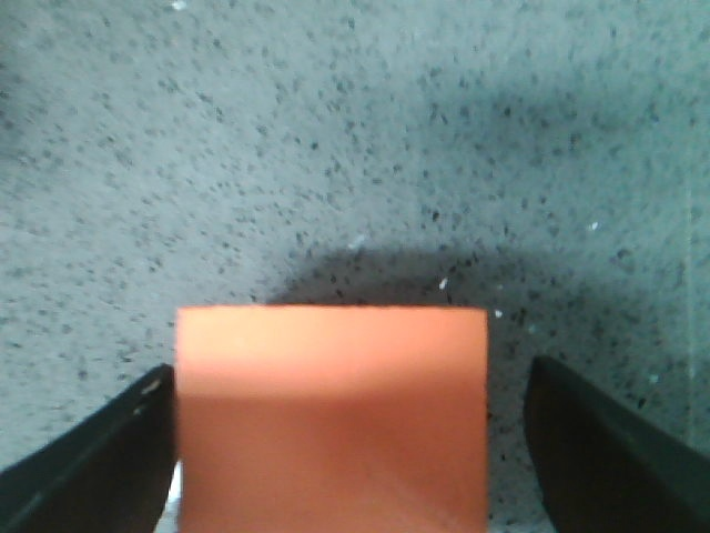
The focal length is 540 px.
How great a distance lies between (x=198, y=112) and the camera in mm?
174

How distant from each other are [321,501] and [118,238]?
0.111 m

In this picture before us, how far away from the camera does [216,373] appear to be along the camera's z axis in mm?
103

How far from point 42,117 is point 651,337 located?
197mm

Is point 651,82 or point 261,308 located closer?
point 261,308

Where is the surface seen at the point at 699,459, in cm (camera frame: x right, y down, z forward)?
(4.9, 2.9, 7.7)

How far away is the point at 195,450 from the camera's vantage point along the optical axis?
0.101 m

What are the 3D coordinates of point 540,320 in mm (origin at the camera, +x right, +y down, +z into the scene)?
(54, 19, 157)

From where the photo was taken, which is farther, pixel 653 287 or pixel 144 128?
pixel 144 128

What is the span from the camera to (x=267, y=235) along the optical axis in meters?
0.167

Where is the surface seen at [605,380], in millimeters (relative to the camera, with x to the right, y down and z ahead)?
(71, 35, 153)

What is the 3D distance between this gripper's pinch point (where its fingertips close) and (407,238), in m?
0.061

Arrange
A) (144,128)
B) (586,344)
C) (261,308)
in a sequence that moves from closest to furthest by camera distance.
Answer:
(261,308), (586,344), (144,128)

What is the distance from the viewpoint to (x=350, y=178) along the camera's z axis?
0.547ft

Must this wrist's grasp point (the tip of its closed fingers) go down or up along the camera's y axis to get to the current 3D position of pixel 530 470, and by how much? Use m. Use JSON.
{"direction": "down", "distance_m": 0.028}

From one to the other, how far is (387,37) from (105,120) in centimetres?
9.3

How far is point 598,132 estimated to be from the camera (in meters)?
0.161

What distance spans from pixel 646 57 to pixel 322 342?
13.3 cm

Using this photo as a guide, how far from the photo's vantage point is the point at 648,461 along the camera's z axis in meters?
0.077

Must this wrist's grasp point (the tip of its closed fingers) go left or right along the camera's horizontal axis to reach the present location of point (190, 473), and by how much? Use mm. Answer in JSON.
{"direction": "left", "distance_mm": 32}

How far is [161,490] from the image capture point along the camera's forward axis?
10.5cm

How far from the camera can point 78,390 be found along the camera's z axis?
0.548ft

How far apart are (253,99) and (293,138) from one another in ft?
0.060

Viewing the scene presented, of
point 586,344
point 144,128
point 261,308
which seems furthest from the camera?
point 144,128

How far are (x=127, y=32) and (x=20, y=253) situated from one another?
0.078 meters

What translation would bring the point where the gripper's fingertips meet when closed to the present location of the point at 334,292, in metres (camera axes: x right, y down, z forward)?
(-0.008, -0.020, 0.047)
